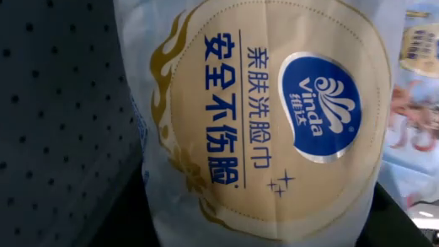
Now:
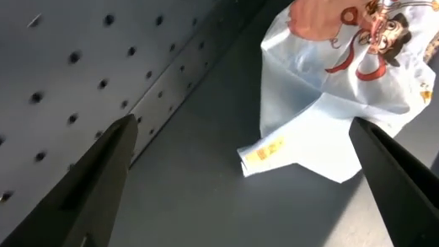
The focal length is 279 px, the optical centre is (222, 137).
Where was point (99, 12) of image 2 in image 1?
[89, 82]
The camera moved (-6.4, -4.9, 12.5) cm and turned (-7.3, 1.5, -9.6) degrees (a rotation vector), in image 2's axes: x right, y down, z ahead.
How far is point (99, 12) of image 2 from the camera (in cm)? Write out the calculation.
Match in image 1: (89, 82)
Lens distortion: small
Without the rotation = (89, 82) rotated by (7.3, -1.5, 9.6) degrees = (89, 20)
Disparity in x = 89 - 99 = -10 px
Pixels from centre = 89 - 222 = -133 px
Depth = (focal length × move right - pixels from centre × move ahead) / disparity = (279 × (-6.4) - (-133) × 12.5) / (-10) = (-1785.6 - (-1662.5)) / (-10) = -123.1 / (-10) = 12.3 cm
